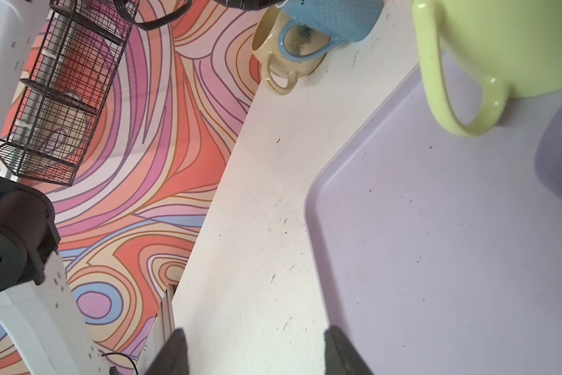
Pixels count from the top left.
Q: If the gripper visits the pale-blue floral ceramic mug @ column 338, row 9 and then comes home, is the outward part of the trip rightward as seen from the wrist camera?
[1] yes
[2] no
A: [1] yes
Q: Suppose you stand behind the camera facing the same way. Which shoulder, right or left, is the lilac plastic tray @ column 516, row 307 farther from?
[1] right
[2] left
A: [2] left
